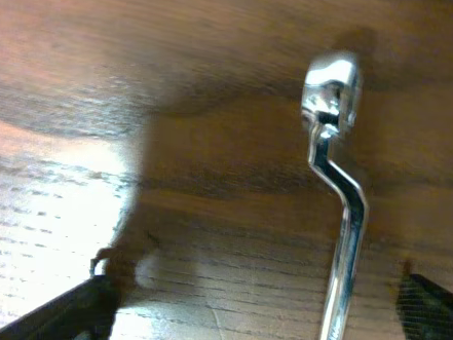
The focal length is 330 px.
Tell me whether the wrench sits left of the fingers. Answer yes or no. no
